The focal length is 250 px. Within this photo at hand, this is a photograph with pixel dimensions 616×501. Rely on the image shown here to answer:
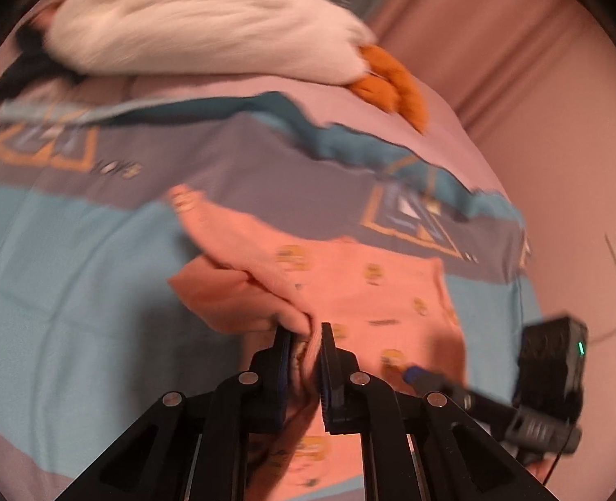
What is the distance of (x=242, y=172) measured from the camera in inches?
10.35

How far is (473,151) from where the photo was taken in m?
0.67

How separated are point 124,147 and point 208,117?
116 millimetres

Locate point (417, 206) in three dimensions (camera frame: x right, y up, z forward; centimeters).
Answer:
(19.8, 8.2, 42.1)

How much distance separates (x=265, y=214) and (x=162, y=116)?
0.653 ft

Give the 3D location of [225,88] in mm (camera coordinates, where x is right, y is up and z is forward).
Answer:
(-107, 215, 269)

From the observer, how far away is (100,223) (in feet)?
0.59

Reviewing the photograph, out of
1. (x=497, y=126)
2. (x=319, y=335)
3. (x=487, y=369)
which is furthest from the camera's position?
(x=497, y=126)

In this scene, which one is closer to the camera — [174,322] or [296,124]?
[174,322]

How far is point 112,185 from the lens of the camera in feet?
0.67

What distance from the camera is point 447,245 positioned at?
16.02 inches

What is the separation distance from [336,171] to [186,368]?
1.044 ft

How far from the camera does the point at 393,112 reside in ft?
1.59

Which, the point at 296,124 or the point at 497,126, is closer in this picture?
the point at 296,124

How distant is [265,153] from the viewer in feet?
0.98

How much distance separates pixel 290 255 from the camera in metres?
0.25

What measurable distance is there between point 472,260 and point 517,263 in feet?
0.81

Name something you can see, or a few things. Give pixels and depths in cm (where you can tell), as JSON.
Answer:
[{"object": "white fluffy blanket", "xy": [210, 30]}, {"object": "small peach garment", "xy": [361, 284], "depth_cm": 26.6}, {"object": "pink curtain", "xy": [447, 40]}, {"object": "orange cloth", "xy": [394, 84], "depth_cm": 45.2}]
